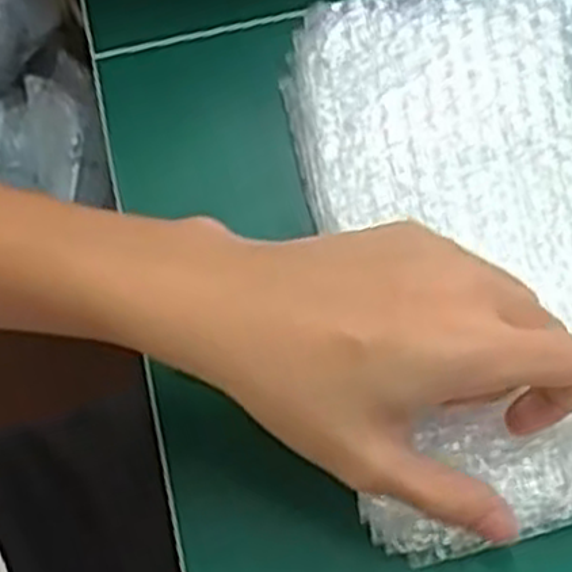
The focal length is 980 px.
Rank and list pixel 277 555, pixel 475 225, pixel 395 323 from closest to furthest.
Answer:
pixel 395 323
pixel 475 225
pixel 277 555

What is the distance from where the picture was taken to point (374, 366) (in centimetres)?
31.4

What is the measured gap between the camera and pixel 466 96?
0.408 m

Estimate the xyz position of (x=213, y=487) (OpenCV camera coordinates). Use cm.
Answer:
(-3.2, 8.9, 43.3)

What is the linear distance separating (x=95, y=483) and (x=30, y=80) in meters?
0.444

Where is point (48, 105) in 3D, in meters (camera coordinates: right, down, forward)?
(-0.186, -0.142, 0.797)

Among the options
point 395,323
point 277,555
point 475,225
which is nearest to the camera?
point 395,323

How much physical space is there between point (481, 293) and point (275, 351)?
0.071 metres

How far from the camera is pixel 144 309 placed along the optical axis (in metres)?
0.331

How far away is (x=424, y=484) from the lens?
326mm

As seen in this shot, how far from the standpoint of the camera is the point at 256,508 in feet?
1.440

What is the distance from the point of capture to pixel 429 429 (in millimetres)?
358

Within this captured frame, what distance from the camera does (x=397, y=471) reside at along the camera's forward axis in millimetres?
324

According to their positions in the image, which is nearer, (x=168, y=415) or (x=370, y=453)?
(x=370, y=453)

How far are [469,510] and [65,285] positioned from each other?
0.158 m

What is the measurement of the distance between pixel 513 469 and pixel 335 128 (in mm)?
157

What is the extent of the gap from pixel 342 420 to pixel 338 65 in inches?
6.50

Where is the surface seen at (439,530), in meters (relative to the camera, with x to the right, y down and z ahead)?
(0.056, 0.090, 0.353)

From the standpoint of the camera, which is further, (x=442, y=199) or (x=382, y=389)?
(x=442, y=199)

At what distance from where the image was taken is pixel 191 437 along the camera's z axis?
0.427 m

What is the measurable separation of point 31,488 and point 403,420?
210 mm

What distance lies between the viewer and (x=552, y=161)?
1.306 feet
